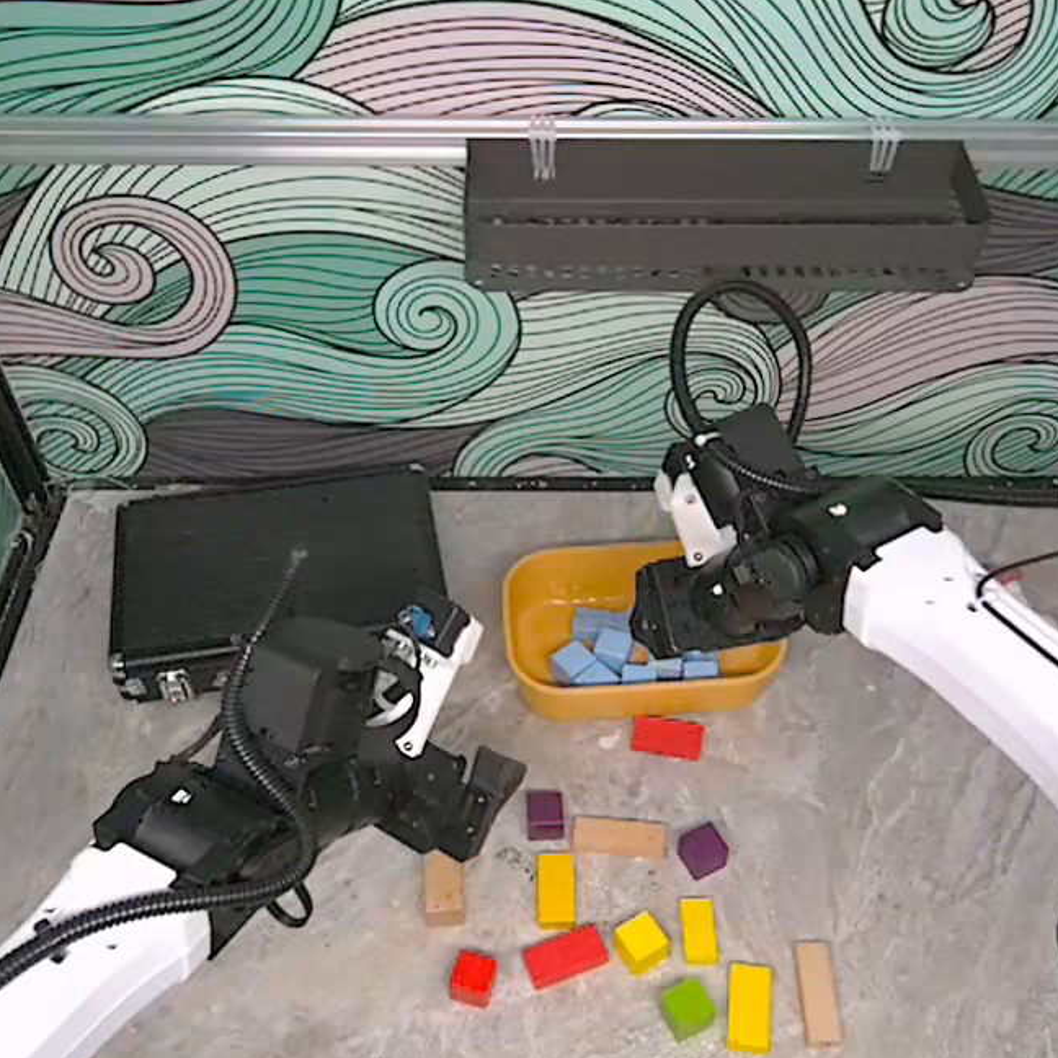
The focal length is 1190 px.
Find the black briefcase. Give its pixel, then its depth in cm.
(317, 551), 110.9 cm
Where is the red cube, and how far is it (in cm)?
(471, 973), 89.1 cm
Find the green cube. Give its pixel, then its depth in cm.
(689, 1008), 87.3 cm
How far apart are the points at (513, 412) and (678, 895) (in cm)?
51.6
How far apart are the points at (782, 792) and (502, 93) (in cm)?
62.7
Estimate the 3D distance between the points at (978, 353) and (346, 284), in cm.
61.5
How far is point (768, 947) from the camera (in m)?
0.92
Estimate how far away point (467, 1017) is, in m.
0.88
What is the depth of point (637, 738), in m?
1.03
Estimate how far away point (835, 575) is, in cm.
63.1
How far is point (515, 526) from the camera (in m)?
1.21
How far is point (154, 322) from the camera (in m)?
1.13
